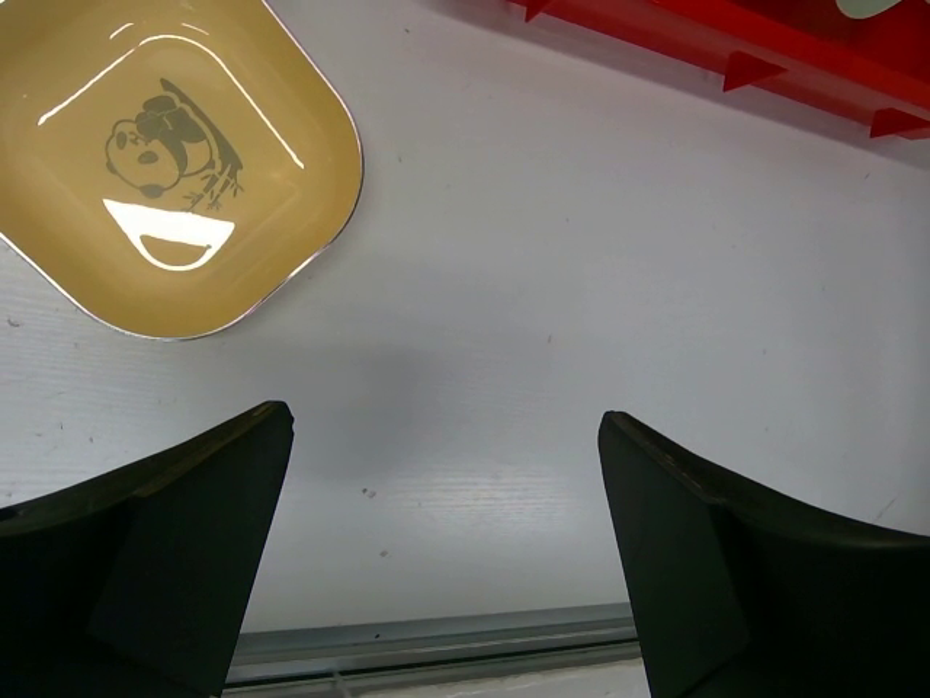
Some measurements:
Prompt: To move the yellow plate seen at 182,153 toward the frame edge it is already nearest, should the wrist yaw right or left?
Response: Right.

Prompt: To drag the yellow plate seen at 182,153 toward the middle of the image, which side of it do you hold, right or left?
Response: Right.

